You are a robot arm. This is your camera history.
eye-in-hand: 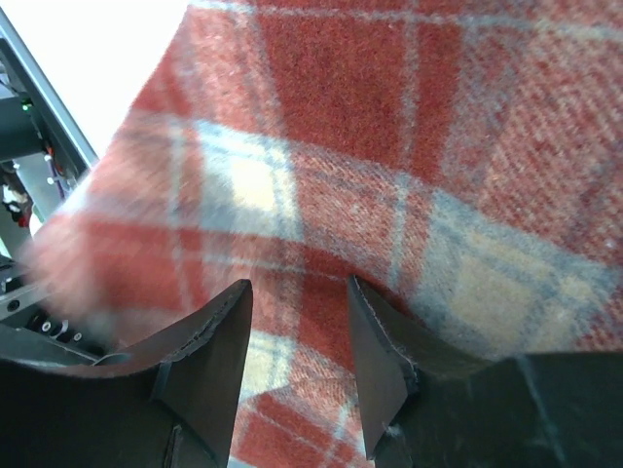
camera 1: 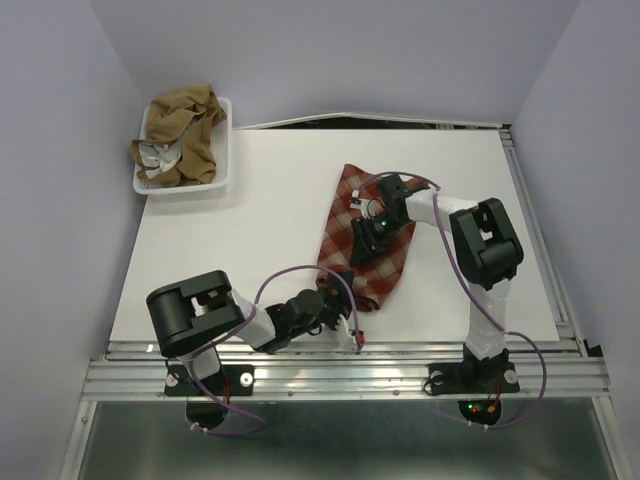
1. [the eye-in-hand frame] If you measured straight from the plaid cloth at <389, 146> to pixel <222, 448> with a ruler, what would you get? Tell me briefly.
The distance of the plaid cloth at <389, 146> from pixel <222, 448> is about 4 in.
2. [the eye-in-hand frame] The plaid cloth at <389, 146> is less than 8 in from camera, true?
Yes
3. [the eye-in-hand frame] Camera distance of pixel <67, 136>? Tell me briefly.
Pixel <67, 136> has a depth from the camera of 12 in.
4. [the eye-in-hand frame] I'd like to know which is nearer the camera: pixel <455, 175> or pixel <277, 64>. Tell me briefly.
From the camera's viewpoint, the closer of pixel <455, 175> and pixel <277, 64> is pixel <455, 175>.
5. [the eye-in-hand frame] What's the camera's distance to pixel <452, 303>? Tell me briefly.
Pixel <452, 303> sits 5 in from the camera.
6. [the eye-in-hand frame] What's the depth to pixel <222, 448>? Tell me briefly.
The distance between the lens and pixel <222, 448> is 4 in.
